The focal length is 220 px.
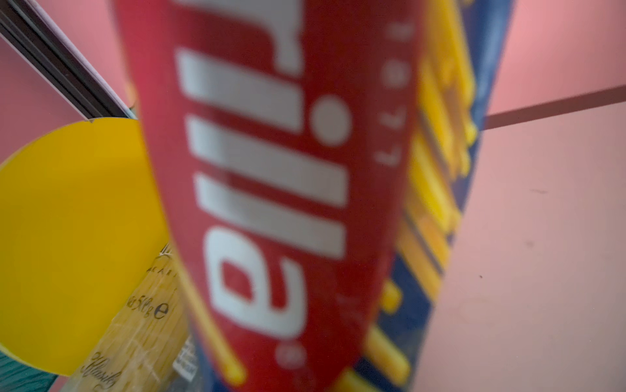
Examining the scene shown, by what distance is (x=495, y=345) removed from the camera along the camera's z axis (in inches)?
4.01

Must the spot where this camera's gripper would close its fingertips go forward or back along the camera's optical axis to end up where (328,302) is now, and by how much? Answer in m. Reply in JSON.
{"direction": "back", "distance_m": 0.040}

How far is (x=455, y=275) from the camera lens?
0.127 m

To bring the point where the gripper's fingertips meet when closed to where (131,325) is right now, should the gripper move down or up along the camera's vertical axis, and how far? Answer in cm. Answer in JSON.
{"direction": "down", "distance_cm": 3.5}

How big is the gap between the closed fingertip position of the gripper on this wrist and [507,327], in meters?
0.096

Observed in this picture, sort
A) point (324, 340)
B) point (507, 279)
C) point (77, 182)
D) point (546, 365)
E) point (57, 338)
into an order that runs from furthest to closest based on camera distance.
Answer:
1. point (77, 182)
2. point (57, 338)
3. point (507, 279)
4. point (546, 365)
5. point (324, 340)

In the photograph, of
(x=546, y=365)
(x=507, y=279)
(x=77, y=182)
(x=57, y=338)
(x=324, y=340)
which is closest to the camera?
(x=324, y=340)

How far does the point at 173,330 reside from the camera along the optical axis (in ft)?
0.459

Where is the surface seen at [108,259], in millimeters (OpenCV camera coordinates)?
(-152, 50, 167)

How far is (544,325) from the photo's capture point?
10.0 centimetres

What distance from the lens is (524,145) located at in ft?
0.550

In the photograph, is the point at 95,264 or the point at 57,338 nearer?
the point at 57,338

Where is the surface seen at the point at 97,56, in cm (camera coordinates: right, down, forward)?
(-26.8, -15.9, 28.0)

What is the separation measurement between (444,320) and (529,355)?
3.2 centimetres

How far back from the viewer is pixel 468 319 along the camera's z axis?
4.38 inches

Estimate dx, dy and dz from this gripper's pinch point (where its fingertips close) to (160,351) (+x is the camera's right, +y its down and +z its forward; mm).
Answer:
(-89, 41, 37)

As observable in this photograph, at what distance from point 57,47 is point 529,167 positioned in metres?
0.492

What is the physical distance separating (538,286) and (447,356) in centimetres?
5.8

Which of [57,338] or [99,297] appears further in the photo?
[99,297]

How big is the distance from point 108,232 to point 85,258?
0.83 inches

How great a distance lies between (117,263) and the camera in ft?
0.565

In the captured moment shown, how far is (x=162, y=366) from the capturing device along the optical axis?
12.7 cm

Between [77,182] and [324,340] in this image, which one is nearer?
[324,340]

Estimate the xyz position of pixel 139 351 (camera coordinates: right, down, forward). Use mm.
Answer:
(-103, 93, 134)

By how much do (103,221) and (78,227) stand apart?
0.014m

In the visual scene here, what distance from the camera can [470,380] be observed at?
97mm

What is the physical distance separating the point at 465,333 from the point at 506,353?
0.050 ft
